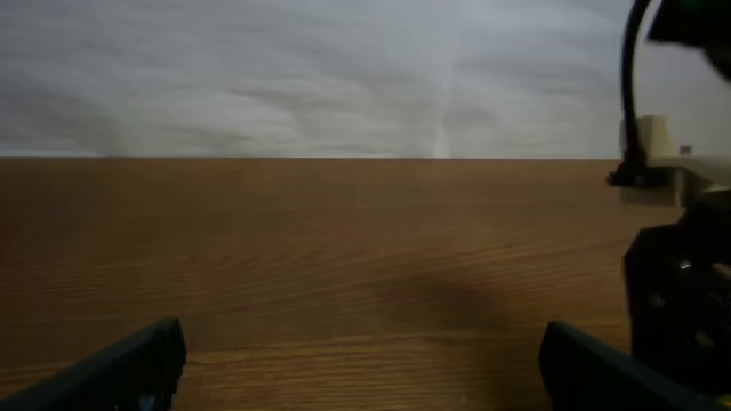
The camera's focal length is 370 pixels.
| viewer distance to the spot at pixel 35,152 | 58.1 cm |
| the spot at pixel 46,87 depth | 53.6 cm |
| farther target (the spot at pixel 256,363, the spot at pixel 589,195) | the spot at pixel 589,195 |
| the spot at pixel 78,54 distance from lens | 52.0 cm |
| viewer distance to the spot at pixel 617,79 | 64.7 cm |
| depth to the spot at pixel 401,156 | 67.0 cm |
